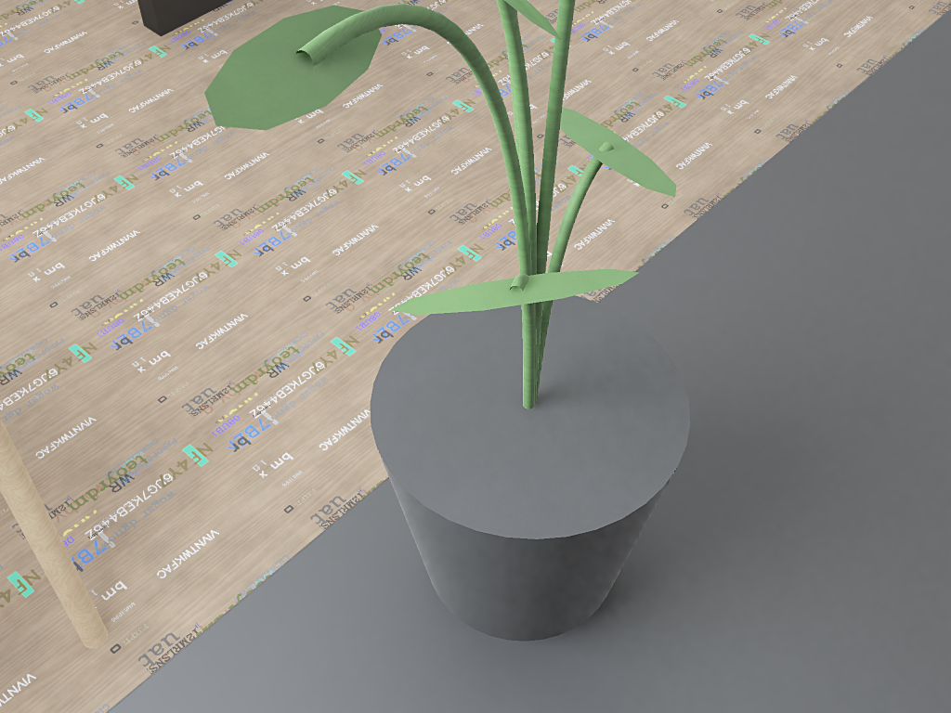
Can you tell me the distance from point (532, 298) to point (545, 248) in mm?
30

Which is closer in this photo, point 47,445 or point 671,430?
point 671,430

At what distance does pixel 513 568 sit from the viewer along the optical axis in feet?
1.314

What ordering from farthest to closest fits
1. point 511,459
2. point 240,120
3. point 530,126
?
point 511,459, point 530,126, point 240,120

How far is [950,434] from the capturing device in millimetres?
536

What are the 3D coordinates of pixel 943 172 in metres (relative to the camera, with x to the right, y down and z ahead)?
(0.269, -0.106, 0.661)

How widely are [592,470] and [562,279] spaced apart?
0.085 m

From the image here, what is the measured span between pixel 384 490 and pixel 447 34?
0.299 m

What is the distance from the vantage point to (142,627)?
1.281 m

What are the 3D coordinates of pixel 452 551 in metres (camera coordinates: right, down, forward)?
(-0.008, 0.069, 0.407)

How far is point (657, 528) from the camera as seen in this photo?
50.2 centimetres

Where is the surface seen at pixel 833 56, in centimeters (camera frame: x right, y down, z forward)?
(62.4, -52.4, 200.6)

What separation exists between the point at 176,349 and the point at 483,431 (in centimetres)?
121.8

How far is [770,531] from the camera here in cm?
50.1

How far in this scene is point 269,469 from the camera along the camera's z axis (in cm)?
142.3

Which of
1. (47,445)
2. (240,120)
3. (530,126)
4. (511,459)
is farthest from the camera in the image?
(47,445)

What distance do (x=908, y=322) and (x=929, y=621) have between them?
0.171 meters

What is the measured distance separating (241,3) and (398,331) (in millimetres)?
885

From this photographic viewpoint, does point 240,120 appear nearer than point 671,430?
Yes

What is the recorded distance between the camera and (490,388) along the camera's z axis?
42.0 cm

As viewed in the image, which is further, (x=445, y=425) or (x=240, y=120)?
(x=445, y=425)

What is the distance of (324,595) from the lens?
480 mm

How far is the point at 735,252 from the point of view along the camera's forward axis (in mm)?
617
